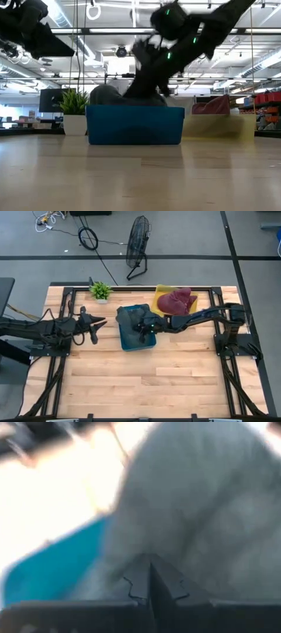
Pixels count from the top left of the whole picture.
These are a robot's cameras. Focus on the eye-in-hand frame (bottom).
> How far does the grey hat seen at <227, 510> lie from the point of view of this shot?
a: 12 cm
b: 43 cm
c: 6 cm
d: 23 cm
a
> Length of the straight line joining the grey hat seen at <227, 510> and the point at <40, 526>?
a: 14 cm
b: 5 cm
c: 23 cm
d: 9 cm
c
> Please determine how far apart the point at <11, 526> and the point at <191, 480> are.
a: 25 cm
b: 39 cm
a
> Roughly how far is the point at <147, 489> from the point at <133, 585> in the actual scene?
a: 26 cm
b: 6 cm
c: 12 cm
b
> Looking at this photo, is the point at <11, 526> or the point at <147, 489> farther from where the picture was taken?
a: the point at <11, 526>
b: the point at <147, 489>
a
> What's the depth of the point at <133, 585> in this frame?
a: 7 cm
b: 4 cm
a
